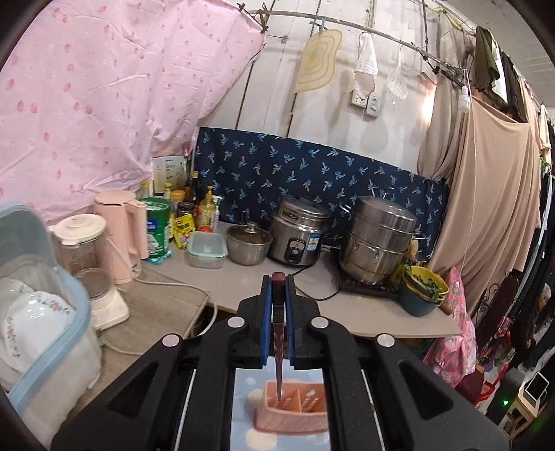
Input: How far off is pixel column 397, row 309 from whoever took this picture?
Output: Approx. 0.724 metres.
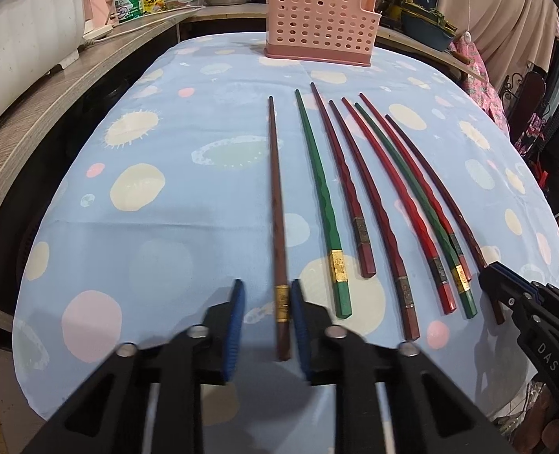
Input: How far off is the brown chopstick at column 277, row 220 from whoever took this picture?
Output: Approx. 0.152 metres.
